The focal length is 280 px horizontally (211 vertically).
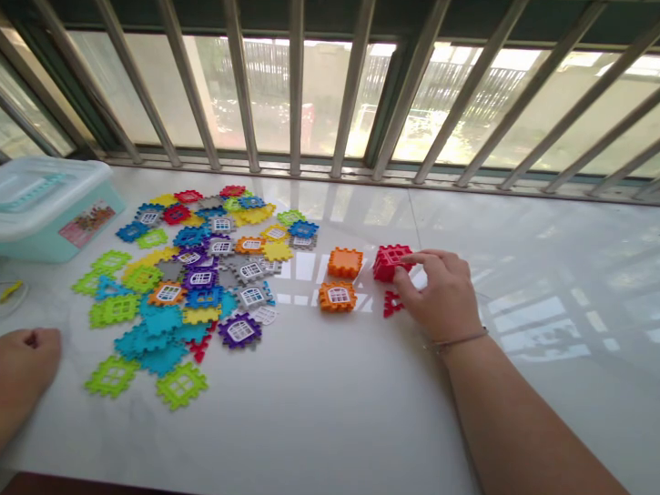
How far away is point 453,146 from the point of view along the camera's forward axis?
4.602 m

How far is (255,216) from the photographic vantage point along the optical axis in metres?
0.563

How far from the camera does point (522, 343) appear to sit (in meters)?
1.473

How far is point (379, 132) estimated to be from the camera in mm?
611

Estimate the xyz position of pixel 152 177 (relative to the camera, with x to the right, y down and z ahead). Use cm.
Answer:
(-45.3, -23.7, 66.7)

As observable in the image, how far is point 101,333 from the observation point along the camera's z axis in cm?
38.0

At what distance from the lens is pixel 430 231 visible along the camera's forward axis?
2.812 feet

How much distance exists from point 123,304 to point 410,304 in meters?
0.420

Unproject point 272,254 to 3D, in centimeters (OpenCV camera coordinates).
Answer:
(-10.3, 1.5, 49.7)

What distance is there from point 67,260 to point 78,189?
6.59 inches

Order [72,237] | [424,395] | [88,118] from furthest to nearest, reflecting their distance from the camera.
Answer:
[88,118]
[72,237]
[424,395]

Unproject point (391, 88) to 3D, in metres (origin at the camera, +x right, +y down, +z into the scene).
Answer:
(0.117, -0.405, 0.532)

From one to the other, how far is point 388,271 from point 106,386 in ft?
1.422

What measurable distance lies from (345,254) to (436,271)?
5.75 inches

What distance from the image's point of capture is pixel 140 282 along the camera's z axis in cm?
43.1

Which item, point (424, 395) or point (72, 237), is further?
point (72, 237)

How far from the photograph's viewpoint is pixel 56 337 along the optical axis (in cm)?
36.7

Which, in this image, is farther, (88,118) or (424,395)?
(88,118)

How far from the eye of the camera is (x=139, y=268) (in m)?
0.442

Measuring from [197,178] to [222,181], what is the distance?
66 mm

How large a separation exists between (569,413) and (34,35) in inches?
88.01

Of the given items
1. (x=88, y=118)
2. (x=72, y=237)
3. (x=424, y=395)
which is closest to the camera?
(x=424, y=395)
